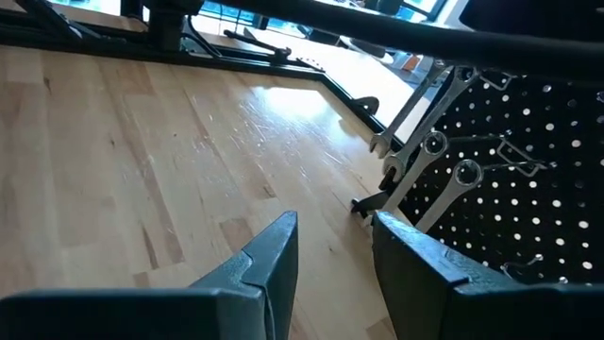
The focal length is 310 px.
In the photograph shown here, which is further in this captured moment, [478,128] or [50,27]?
[50,27]

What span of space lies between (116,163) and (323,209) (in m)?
0.248

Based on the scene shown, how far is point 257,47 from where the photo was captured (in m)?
0.742

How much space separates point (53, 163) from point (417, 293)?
1.199 feet

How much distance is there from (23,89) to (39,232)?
0.223m

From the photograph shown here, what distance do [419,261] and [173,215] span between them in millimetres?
291

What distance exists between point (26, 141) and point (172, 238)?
0.612ft

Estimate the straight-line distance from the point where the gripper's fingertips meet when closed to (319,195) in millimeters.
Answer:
316

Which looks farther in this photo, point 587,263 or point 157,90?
point 157,90

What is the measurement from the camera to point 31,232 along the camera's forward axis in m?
0.247

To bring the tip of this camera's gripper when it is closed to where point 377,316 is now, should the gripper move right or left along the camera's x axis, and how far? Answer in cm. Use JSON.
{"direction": "right", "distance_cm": 6.0}

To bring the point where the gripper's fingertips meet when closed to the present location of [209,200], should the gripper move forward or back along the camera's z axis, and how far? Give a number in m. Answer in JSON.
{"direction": "forward", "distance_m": 0.234}

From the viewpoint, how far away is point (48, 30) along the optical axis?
43.6 cm

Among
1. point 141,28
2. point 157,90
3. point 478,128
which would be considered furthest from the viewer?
point 141,28

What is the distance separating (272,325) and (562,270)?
0.329 meters

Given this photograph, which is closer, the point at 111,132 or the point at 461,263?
the point at 461,263

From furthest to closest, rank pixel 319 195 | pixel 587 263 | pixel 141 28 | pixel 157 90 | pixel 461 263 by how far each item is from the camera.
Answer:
1. pixel 141 28
2. pixel 157 90
3. pixel 319 195
4. pixel 587 263
5. pixel 461 263

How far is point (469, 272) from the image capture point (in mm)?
63

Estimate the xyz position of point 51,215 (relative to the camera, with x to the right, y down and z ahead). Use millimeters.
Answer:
(-223, 39, 263)

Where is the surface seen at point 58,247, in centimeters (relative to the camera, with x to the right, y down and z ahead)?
(-20.3, 6.2, 24.5)

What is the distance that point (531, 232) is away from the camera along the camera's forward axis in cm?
29.9

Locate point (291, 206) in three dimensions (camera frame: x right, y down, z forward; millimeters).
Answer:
(-21, 44, 386)

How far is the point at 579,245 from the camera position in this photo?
272 millimetres

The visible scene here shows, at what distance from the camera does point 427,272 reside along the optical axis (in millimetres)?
65

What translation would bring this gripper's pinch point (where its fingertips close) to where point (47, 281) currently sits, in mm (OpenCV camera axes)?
(-204, 64, 116)

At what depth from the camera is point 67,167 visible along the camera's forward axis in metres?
0.306

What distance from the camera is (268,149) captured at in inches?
18.13
